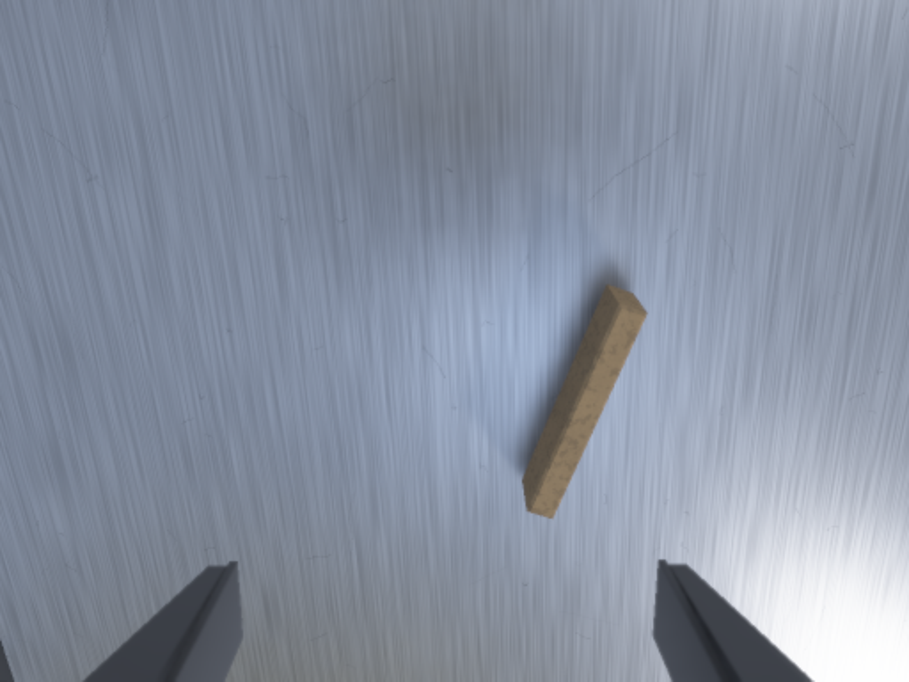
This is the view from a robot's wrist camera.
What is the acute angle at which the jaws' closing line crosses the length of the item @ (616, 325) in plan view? 71 deg
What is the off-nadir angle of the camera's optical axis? 21 deg
